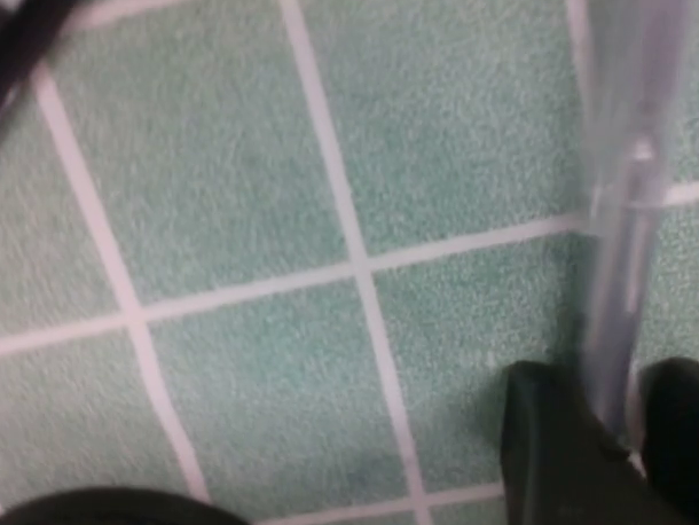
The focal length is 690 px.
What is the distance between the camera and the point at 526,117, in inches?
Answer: Around 4.0 in.
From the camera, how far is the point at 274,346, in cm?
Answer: Around 11.3 cm.
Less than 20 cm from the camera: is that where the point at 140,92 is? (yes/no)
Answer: Yes.
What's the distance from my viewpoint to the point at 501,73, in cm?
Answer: Around 9.9 cm.
